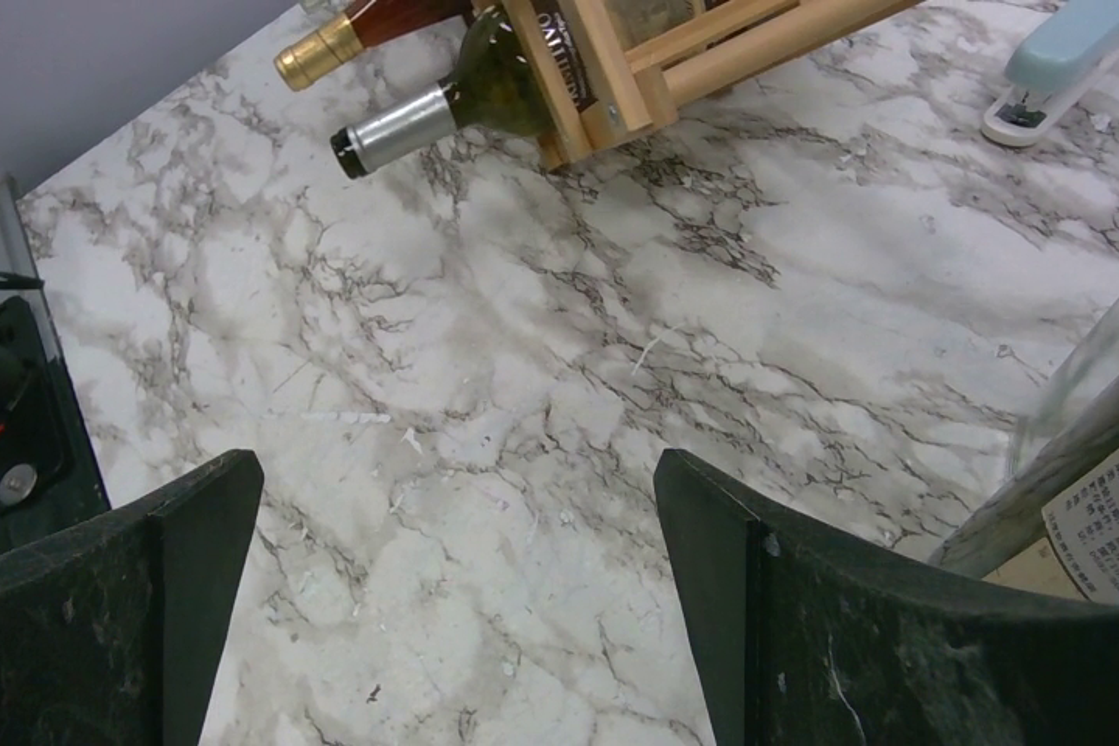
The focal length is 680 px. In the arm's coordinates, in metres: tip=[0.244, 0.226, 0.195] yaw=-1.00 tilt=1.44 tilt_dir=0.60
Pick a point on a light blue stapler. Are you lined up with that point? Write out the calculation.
Light blue stapler: at (1082, 39)
Spot straight below the gripper: (587, 630)
Error right in the image ≈ 0.265 m
Error up in the image ≈ 0.236 m
Image right, in the arm's axes = (cos(yaw), sin(yaw)) = (cos(-1.00), sin(-1.00)) = (0.540, -0.841)
Image up, in the arm's axes = (-sin(yaw), cos(yaw)) = (0.841, 0.540)
Move = error right × image right + error up × image up = 0.265 × (0.540, -0.841) + 0.236 × (0.841, 0.540) = (0.342, -0.095) m
Goal = tip + move = (0.244, 0.226) + (0.342, -0.095) = (0.586, 0.131) m
Distance to move = √(0.342² + (-0.095)²) = 0.355 m
Lined up (within 0.02 m)? 0.355 ≥ 0.02, so no
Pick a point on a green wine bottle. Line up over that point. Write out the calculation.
Green wine bottle: at (487, 94)
Spot straight below the gripper: (587, 630)
Error right in the image ≈ -0.013 m
Error up in the image ≈ 0.242 m
Image right, in the arm's axes = (cos(yaw), sin(yaw)) = (cos(-1.00), sin(-1.00)) = (0.540, -0.841)
Image up, in the arm's axes = (-sin(yaw), cos(yaw)) = (0.841, 0.540)
Move = error right × image right + error up × image up = -0.013 × (0.540, -0.841) + 0.242 × (0.841, 0.540) = (0.197, 0.142) m
Goal = tip + move = (0.244, 0.226) + (0.197, 0.142) = (0.441, 0.368) m
Distance to move = √(0.197² + 0.142²) = 0.243 m
Already lined up (within 0.02 m)? 0.243 ≥ 0.02, so no
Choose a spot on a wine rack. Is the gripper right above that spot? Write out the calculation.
Wine rack: at (748, 34)
Spot straight below the gripper: (587, 630)
Error right in the image ≈ 0.093 m
Error up in the image ≈ 0.148 m
Image right, in the arm's axes = (cos(yaw), sin(yaw)) = (cos(-1.00), sin(-1.00)) = (0.540, -0.841)
Image up, in the arm's axes = (-sin(yaw), cos(yaw)) = (0.841, 0.540)
Move = error right × image right + error up × image up = 0.093 × (0.540, -0.841) + 0.148 × (0.841, 0.540) = (0.175, 0.002) m
Goal = tip + move = (0.244, 0.226) + (0.175, 0.002) = (0.419, 0.228) m
Distance to move = √(0.175² + 0.002²) = 0.175 m
Lined up (within 0.02 m)? 0.175 ≥ 0.02, so no
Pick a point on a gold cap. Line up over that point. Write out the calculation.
Gold cap: at (303, 70)
Spot straight below the gripper: (587, 630)
Error right in the image ≈ -0.145 m
Error up in the image ≈ 0.348 m
Image right, in the arm's axes = (cos(yaw), sin(yaw)) = (cos(-1.00), sin(-1.00)) = (0.540, -0.841)
Image up, in the arm's axes = (-sin(yaw), cos(yaw)) = (0.841, 0.540)
Move = error right × image right + error up × image up = -0.145 × (0.540, -0.841) + 0.348 × (0.841, 0.540) = (0.214, 0.310) m
Goal = tip + move = (0.244, 0.226) + (0.214, 0.310) = (0.458, 0.536) m
Distance to move = √(0.214² + 0.310²) = 0.377 m
Already lined up (within 0.02 m)? 0.377 ≥ 0.02, so no
